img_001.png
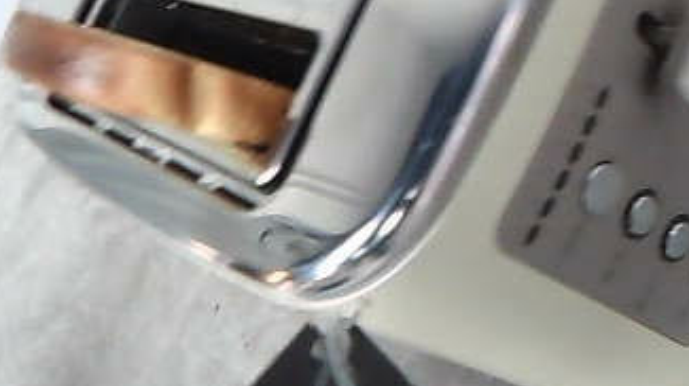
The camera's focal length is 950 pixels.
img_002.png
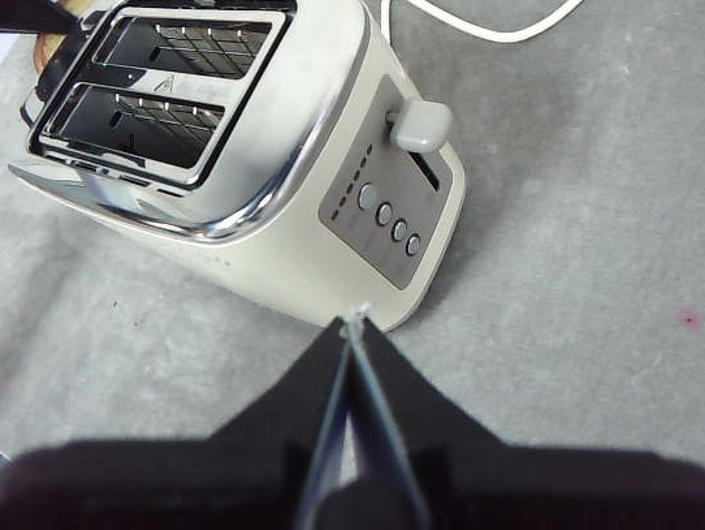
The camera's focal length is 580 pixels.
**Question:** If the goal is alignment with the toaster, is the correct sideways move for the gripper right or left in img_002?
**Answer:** left

